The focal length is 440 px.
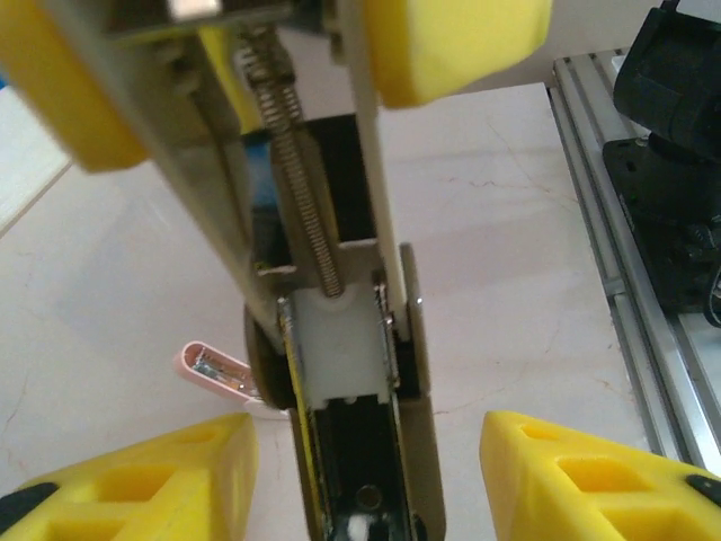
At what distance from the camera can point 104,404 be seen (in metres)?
0.355

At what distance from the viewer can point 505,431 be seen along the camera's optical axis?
7.9cm

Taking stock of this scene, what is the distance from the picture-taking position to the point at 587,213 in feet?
1.233

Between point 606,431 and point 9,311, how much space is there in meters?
0.566

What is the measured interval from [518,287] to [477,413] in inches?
4.25

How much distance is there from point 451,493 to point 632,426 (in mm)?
111

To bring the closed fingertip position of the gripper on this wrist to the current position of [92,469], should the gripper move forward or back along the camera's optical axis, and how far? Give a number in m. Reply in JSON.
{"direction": "back", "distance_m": 0.025}

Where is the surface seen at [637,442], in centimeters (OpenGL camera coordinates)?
(15.4, -9.7, -24.5)

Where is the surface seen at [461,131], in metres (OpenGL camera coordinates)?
(0.115, 0.158, -0.505)

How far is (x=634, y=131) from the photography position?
0.431 meters

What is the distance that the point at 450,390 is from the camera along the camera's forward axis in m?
0.295

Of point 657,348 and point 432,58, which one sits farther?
point 657,348

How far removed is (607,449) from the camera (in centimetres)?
7.1

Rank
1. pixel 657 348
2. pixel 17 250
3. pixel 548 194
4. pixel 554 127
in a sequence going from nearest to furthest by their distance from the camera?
pixel 657 348 < pixel 548 194 < pixel 554 127 < pixel 17 250

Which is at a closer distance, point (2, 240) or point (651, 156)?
point (651, 156)

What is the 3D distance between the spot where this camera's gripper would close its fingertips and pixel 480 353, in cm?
23.1

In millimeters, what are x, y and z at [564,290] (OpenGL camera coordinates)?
(151, -15, -327)

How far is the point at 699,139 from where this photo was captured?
0.257 meters

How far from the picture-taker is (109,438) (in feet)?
1.085

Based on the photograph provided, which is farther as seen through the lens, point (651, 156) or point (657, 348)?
point (651, 156)

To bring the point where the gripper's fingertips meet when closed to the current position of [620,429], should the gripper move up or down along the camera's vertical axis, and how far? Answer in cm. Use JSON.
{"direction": "down", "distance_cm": 5.7}

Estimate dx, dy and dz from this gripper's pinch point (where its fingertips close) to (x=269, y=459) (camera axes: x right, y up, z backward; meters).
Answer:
(-0.062, -0.090, -0.197)

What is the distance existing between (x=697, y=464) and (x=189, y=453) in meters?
0.266

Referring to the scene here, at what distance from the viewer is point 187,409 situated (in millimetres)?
333

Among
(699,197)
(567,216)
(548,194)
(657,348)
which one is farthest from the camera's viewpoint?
(548,194)

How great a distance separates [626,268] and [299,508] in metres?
0.283

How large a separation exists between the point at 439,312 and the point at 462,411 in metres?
0.082
